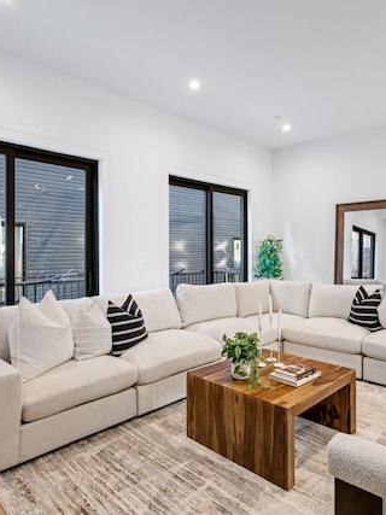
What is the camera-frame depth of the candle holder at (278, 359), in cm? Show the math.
Edge pixels: (278, 339), (280, 367)
Actual size across the view ≈ 22.0 cm
Apparent size = √((280 - 278)² + (367 - 339)²) = 28 px
Focal length ≈ 350 px
Distance from the camera = focal length · actual size / apparent size = 350 · 22.0 / 28 = 275.0 cm
